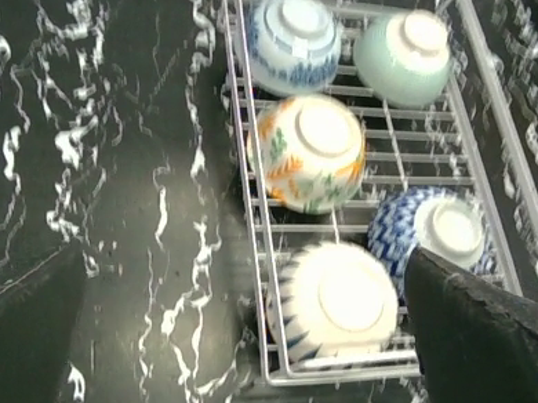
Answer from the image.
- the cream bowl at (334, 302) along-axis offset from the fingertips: 0.120m.
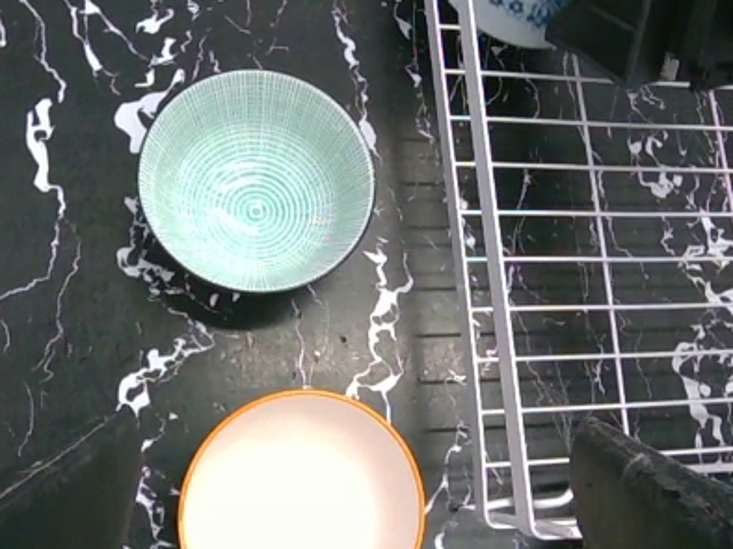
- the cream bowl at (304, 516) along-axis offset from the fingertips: 0.080m.
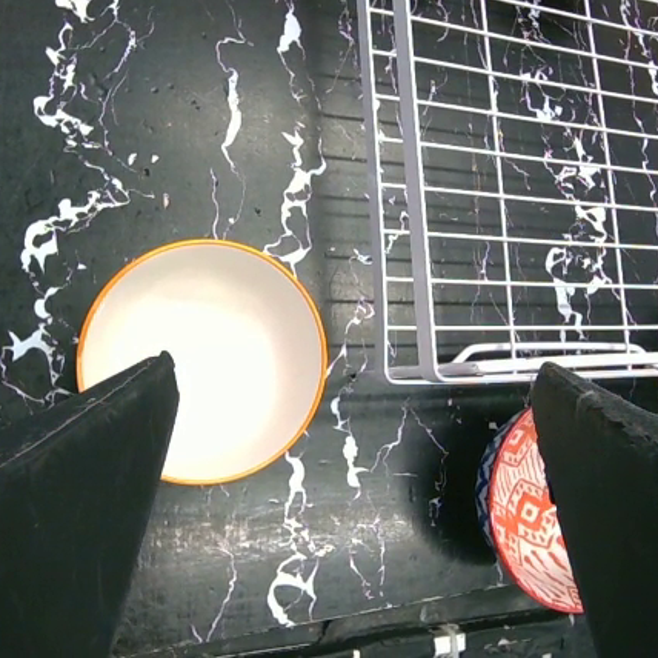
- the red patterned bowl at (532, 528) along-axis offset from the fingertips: 0.045m.
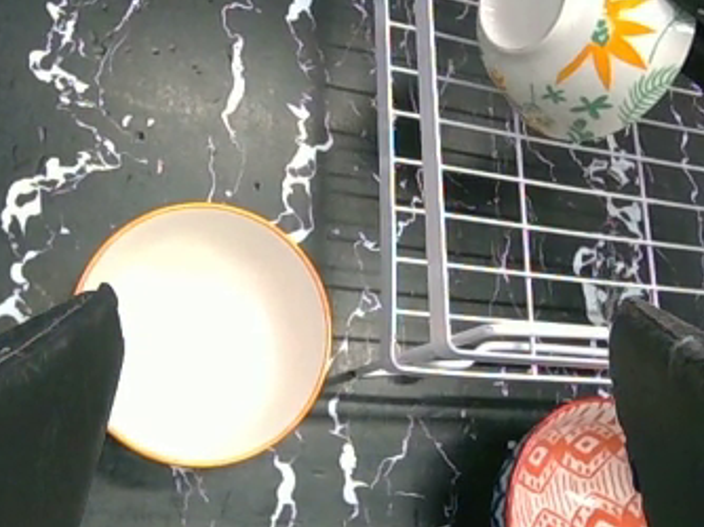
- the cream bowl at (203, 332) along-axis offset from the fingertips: 0.116m.
